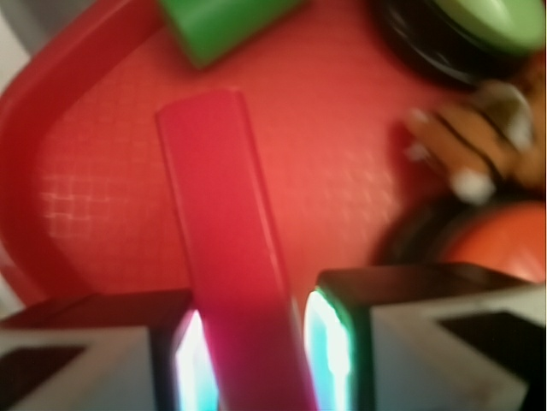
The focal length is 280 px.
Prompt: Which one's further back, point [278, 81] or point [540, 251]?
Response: point [278, 81]

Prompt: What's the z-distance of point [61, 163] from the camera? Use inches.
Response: 4.4

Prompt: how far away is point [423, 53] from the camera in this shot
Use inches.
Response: 4.1

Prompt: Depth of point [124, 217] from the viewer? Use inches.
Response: 4.4

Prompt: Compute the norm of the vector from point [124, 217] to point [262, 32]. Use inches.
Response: 3.7

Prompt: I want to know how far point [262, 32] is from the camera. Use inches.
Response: 4.5

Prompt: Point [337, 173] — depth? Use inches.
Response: 4.4

